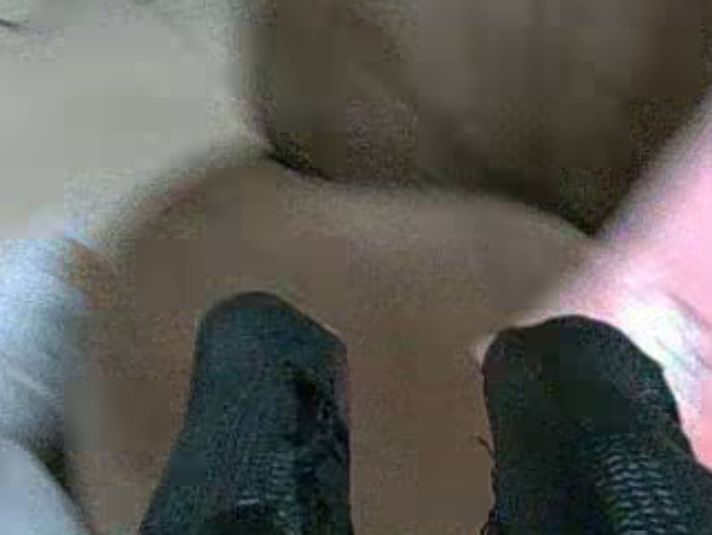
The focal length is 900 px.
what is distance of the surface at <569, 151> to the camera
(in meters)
The estimated depth of the surface at <569, 151> from the camera is 0.81 m.

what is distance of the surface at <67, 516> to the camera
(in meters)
The estimated depth of the surface at <67, 516> from the camera is 0.56 m.

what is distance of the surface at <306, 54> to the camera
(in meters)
The estimated depth of the surface at <306, 54> from the camera is 0.75 m.

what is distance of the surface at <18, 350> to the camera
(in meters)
The estimated depth of the surface at <18, 350> from the camera is 0.66 m.

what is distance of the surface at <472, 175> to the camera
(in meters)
The estimated depth of the surface at <472, 175> from the camera is 0.84 m.

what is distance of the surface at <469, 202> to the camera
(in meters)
The estimated depth of the surface at <469, 202> from the camera is 0.84 m.

